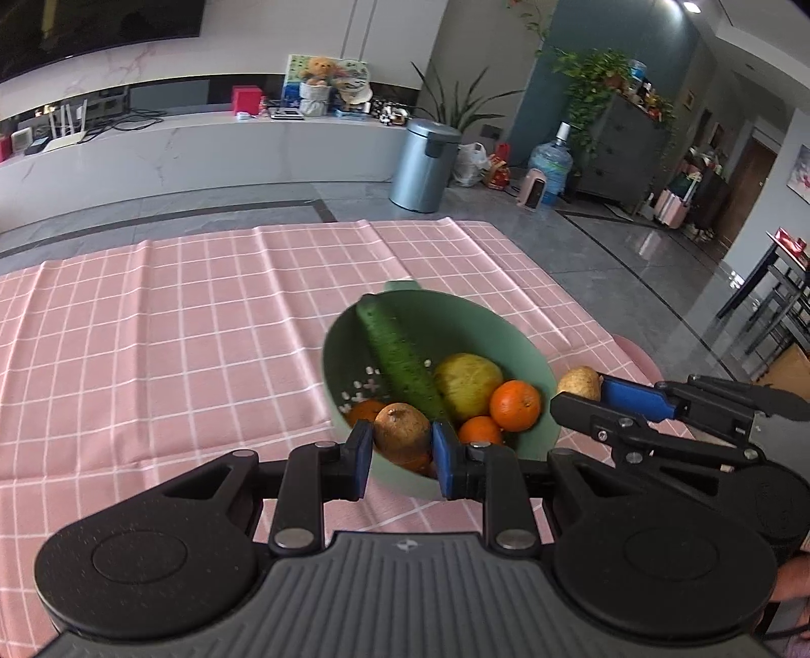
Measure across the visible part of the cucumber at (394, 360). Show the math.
Physical size ≈ 3.2 cm
Opposite edges: (380, 368), (416, 351)
Apparent size = √((416 − 380)² + (368 − 351)²) = 40 px
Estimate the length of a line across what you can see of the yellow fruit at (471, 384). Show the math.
Physical size ≈ 5.9 cm
Opposite edges: (456, 353), (486, 414)
Apparent size = √((486 − 456)² + (414 − 353)²) = 68 px
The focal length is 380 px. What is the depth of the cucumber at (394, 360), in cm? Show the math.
Distance from the camera = focal length × physical size / apparent size = 380 × 3.2 / 40 = 30.4 cm
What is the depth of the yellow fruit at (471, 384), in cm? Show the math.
Distance from the camera = focal length × physical size / apparent size = 380 × 5.9 / 68 = 33.0 cm
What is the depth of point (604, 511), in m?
0.06
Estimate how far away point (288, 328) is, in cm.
38.2
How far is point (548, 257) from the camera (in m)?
1.67
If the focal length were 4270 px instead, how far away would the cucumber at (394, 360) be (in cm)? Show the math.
Distance from the camera = focal length × physical size / apparent size = 4270 × 3.2 / 40 = 341.6 cm
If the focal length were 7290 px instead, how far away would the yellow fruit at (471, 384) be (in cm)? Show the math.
Distance from the camera = focal length × physical size / apparent size = 7290 × 5.9 / 68 = 632.5 cm
